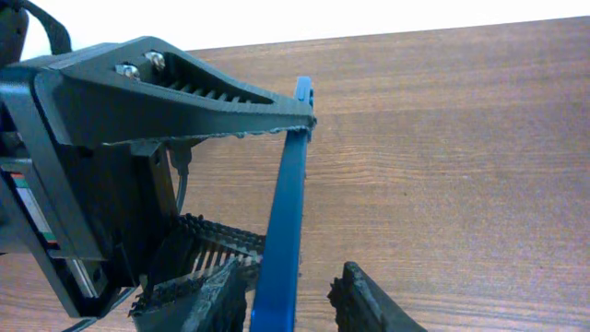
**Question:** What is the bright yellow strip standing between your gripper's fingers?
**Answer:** The strip there is blue, not yellow.

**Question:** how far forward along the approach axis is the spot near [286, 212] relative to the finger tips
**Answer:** 0.7 cm

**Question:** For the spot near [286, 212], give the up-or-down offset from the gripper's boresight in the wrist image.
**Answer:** Up by 1.9 cm

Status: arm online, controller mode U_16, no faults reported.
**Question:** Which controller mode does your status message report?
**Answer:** U_16

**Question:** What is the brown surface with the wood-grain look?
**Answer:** A wooden tabletop

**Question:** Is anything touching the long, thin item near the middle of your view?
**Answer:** Yes, a gripper finger is.

